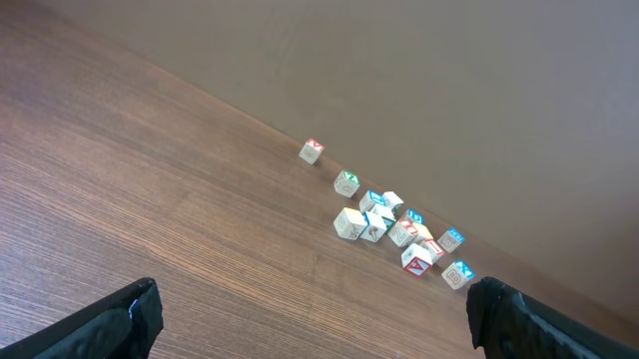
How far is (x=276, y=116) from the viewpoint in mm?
612

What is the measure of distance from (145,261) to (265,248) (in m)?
0.118

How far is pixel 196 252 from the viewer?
298 mm

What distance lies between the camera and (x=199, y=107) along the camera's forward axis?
0.523 metres

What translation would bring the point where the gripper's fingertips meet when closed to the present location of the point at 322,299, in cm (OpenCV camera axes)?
(0.4, 8.9, 23.7)

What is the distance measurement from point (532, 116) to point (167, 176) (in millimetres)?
603

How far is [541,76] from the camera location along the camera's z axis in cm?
54.3

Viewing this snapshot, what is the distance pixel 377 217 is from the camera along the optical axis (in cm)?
47.2

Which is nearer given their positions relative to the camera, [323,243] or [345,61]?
[323,243]

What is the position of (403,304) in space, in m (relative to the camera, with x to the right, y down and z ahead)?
(0.102, 0.151, 0.393)

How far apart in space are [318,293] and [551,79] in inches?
20.98

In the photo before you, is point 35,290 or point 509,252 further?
point 509,252

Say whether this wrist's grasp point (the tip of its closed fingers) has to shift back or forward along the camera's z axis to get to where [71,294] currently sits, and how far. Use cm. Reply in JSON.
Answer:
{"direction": "forward", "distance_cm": 12.3}

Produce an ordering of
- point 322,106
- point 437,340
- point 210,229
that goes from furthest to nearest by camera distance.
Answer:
point 322,106
point 437,340
point 210,229

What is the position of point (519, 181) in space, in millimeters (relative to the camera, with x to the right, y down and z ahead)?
(398, 3, 640)

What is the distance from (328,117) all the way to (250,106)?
14.9 cm

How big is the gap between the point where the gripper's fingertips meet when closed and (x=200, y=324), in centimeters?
19.4

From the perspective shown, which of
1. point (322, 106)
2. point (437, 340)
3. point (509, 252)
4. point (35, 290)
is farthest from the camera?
point (509, 252)

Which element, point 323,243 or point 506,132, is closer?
point 323,243

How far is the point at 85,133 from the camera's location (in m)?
0.345

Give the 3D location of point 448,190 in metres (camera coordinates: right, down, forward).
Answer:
(0.264, 0.022, 0.662)

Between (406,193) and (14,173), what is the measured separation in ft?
1.951

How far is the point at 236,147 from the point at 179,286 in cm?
25.8

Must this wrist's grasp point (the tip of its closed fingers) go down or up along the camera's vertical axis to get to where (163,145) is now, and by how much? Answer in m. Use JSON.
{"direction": "up", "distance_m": 0.077}

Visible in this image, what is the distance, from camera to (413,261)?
452mm

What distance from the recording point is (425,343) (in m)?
0.358

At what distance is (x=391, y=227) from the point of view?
0.510 meters
